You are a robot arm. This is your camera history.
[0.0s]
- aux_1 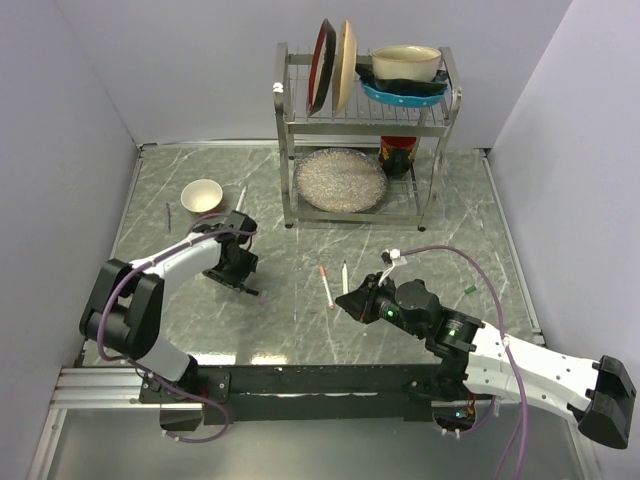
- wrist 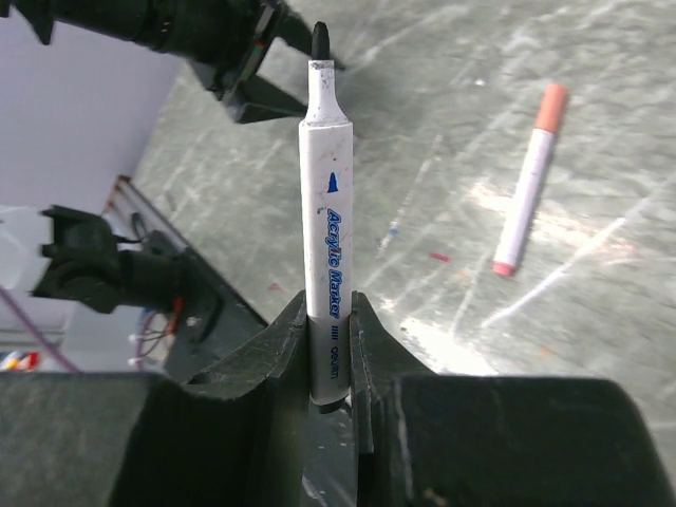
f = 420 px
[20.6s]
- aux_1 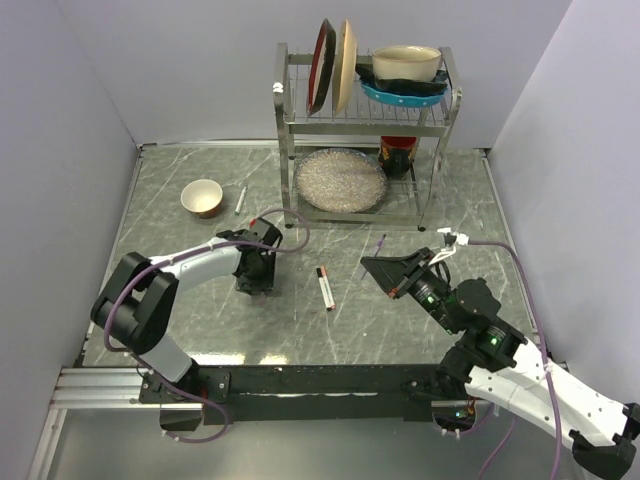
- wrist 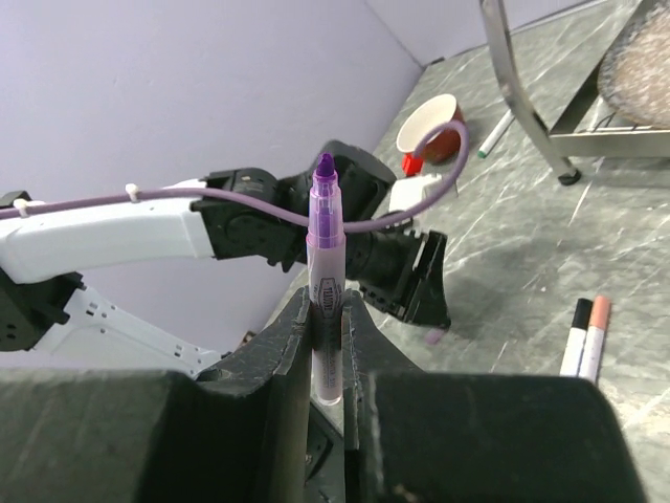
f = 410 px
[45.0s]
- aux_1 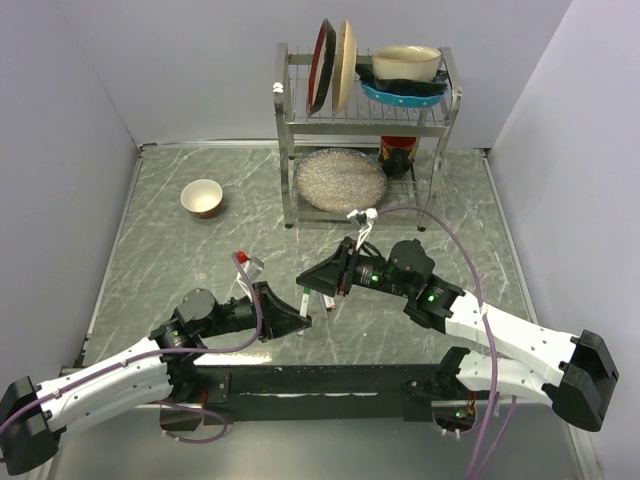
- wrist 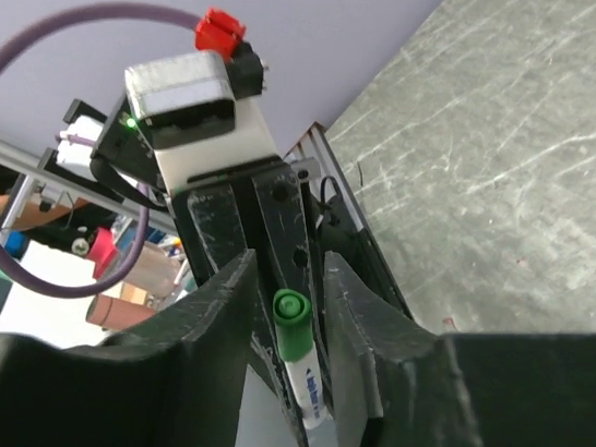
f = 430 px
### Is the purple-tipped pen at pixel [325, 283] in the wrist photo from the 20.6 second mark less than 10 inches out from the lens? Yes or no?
Yes

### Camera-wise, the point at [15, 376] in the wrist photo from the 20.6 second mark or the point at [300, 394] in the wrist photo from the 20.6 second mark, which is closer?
The point at [15, 376] in the wrist photo from the 20.6 second mark

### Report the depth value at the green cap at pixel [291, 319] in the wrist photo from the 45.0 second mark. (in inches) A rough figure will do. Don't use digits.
Five inches

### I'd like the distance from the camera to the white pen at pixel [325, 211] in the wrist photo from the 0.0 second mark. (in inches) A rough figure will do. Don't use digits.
Four inches

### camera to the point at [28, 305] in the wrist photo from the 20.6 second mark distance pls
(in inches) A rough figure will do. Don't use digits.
Fourteen inches

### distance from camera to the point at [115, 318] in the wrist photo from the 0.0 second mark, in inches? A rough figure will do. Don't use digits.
Twenty-three inches

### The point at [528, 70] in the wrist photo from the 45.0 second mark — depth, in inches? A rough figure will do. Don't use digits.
Seventeen inches

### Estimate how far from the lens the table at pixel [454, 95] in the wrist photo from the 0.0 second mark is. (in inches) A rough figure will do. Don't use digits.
Twelve inches

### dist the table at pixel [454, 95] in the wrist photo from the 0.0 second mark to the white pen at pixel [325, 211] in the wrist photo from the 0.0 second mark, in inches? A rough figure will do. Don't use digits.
Ten inches

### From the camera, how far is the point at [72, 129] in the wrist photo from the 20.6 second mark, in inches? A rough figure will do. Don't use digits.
Twenty-six inches

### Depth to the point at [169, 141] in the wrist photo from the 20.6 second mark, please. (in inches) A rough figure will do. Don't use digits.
Twenty-nine inches

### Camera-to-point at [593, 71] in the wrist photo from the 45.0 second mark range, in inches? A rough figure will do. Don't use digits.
Fifteen inches

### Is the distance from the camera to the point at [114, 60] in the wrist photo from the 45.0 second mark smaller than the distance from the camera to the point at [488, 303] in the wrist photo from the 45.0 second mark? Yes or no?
No

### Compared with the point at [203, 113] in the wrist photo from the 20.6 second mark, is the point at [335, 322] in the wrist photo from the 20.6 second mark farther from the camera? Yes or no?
No

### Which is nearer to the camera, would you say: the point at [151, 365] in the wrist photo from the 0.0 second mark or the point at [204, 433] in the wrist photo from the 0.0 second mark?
The point at [204, 433] in the wrist photo from the 0.0 second mark

